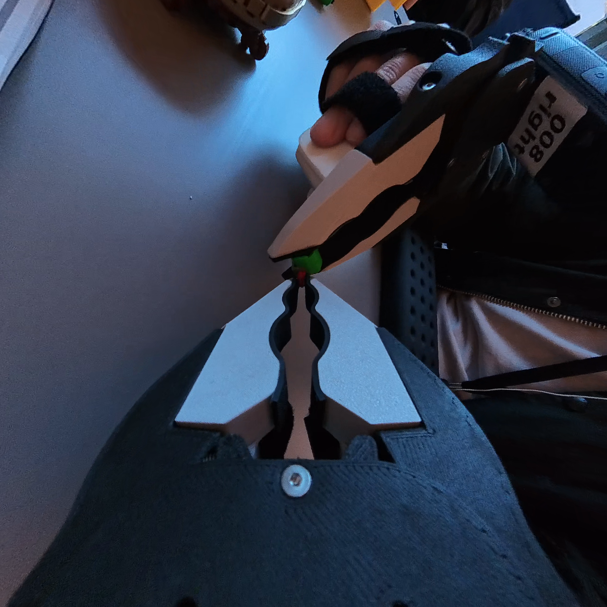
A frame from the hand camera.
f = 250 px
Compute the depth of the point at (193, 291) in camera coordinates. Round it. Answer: 0.13 m
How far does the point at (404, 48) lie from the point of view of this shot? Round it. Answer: 0.14 m
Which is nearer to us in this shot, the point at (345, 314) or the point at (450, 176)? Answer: the point at (345, 314)
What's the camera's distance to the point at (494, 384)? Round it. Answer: 0.30 m
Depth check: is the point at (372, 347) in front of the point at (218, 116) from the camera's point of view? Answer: yes
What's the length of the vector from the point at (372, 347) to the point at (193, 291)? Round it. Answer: 0.10 m
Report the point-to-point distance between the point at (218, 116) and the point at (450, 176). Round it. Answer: 0.15 m
